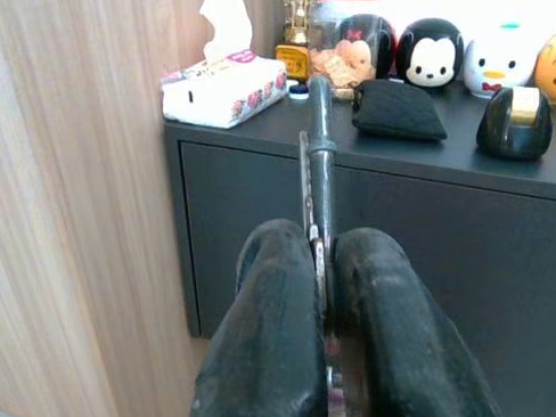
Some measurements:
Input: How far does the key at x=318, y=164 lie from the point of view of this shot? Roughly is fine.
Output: 4 inches.
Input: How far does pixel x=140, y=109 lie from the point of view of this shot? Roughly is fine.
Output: 20 inches.
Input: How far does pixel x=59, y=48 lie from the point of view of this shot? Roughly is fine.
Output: 16 inches.
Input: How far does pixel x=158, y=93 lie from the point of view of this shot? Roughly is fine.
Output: 21 inches.
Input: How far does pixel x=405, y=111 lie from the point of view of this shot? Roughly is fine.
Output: 21 inches.
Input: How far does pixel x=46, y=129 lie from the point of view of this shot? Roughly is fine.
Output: 16 inches.
